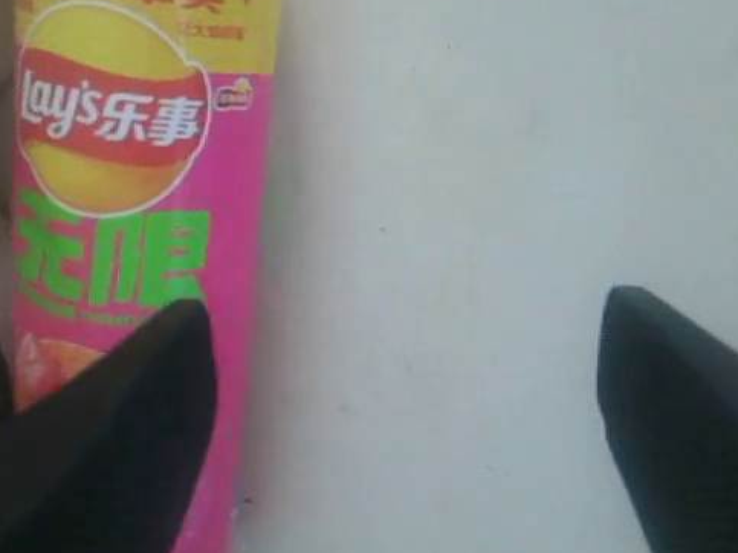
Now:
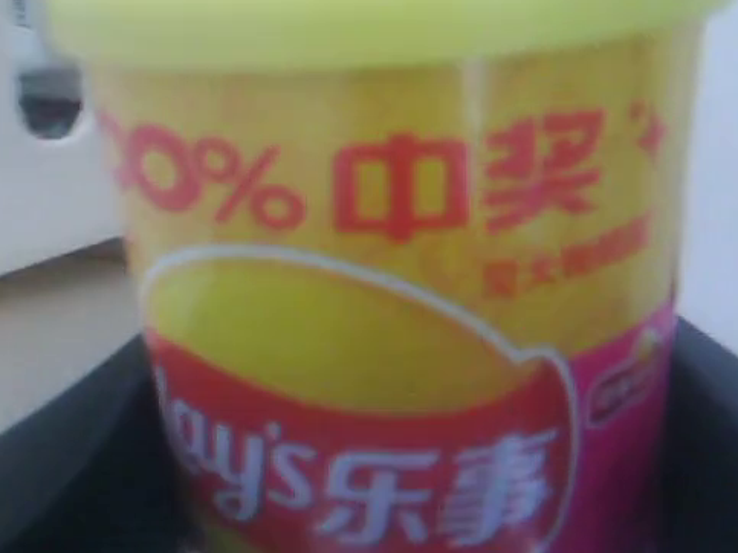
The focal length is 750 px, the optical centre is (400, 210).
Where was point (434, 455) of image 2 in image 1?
moved
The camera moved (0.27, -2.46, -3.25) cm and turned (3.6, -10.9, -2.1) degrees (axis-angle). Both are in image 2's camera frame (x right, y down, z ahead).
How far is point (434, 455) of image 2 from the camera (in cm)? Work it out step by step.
Same point in image 1: it moved, so can't triangulate
Depth ≈ 7.5 cm
